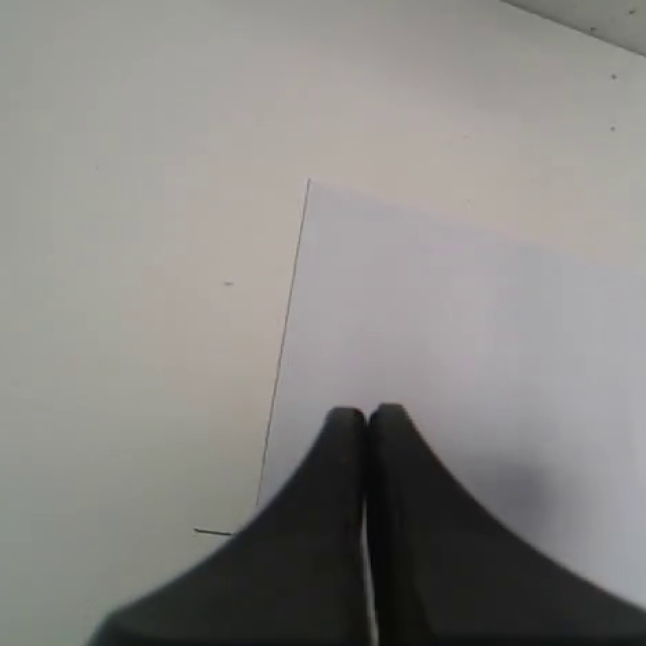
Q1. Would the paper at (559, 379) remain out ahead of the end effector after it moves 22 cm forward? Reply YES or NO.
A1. YES

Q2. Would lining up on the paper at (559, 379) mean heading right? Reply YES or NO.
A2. YES

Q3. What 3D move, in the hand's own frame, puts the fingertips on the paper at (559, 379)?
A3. right 12.6 cm, then down 13.0 cm, then forward 29.4 cm

